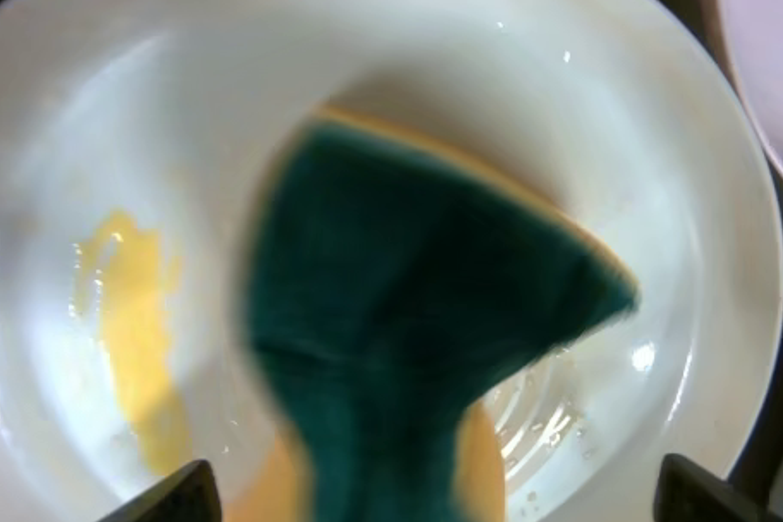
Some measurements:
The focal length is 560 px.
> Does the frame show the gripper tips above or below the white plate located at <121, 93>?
below
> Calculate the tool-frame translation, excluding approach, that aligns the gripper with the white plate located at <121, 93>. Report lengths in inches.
2.2in left / 2.4in up
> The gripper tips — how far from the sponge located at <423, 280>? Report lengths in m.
approximately 0.036m
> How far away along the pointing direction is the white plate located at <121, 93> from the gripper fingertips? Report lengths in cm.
approximately 3.3cm
